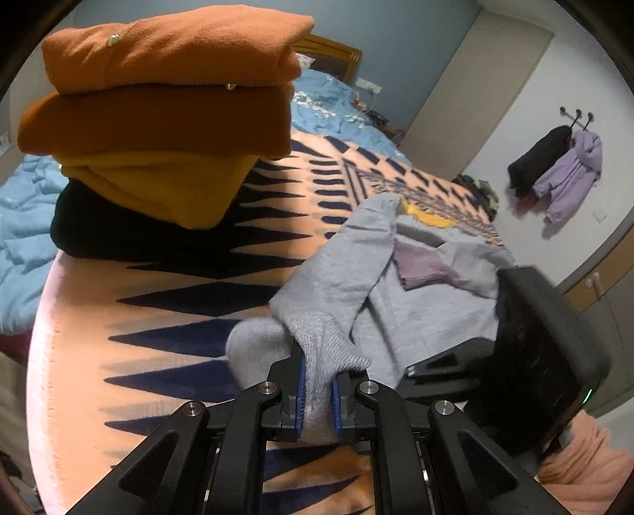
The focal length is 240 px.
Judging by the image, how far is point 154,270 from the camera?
20.2cm

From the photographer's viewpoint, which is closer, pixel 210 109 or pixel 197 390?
pixel 210 109

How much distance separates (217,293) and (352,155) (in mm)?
404

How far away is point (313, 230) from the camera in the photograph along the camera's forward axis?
303 mm

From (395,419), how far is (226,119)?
0.631ft

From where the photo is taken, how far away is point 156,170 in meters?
0.149

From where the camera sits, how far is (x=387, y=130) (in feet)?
5.952

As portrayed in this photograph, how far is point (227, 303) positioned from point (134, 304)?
9.3 cm

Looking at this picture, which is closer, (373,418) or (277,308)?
(373,418)

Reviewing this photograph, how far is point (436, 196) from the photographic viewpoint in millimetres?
535

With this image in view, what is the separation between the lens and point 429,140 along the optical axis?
6.264 ft

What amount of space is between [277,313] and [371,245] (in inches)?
5.84

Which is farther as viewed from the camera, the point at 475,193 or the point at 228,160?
the point at 475,193

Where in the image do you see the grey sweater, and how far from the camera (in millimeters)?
(432, 317), 282 millimeters

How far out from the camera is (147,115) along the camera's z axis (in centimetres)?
11.0

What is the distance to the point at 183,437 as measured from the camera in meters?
0.052

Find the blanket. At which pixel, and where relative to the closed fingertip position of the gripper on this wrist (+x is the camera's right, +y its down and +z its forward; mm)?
(167,317), offset (-134, -1, 54)

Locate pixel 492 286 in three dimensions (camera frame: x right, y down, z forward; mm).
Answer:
(335, 13, 384)

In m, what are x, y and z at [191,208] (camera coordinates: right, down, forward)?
(-0.102, -0.057, 0.173)
